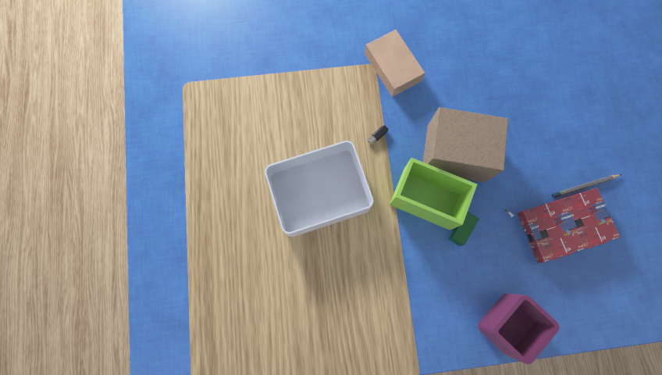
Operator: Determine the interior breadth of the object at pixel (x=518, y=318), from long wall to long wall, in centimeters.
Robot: ~6 cm
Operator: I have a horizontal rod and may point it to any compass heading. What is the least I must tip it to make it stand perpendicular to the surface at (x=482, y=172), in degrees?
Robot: ~0°
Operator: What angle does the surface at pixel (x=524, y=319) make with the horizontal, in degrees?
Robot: ~0°
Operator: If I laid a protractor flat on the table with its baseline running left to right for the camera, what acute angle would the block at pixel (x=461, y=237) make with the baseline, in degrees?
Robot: ~57°
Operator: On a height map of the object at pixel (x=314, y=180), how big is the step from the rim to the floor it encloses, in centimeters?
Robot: ~5 cm
